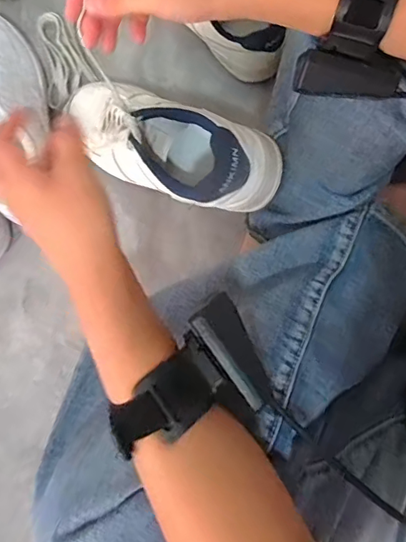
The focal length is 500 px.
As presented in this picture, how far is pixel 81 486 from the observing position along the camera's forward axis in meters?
0.35

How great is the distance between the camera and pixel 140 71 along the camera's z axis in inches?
21.87

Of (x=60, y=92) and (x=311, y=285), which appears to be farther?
(x=60, y=92)

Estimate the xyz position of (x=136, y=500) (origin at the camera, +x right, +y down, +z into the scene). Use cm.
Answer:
(-4.0, 13.1, 34.2)

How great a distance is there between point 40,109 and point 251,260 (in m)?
0.29

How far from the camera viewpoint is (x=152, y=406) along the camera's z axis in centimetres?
30.0

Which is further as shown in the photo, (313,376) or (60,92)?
(60,92)

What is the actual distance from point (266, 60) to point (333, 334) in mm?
286

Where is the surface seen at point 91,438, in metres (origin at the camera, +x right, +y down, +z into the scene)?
(-0.076, 0.108, 0.376)

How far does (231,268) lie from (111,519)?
19.3cm

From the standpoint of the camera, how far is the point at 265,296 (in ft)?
1.36

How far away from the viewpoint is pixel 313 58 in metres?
0.33

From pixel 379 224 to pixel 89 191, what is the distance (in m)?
0.26

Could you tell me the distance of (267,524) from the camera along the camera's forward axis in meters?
0.29

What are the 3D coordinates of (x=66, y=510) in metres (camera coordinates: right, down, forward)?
(-0.083, 0.139, 0.346)

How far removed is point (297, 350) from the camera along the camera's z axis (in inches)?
15.07

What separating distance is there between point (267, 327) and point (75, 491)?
0.16m

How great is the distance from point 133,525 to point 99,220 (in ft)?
0.59

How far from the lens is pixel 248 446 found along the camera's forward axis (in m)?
0.32

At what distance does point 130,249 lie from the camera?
1.873 feet
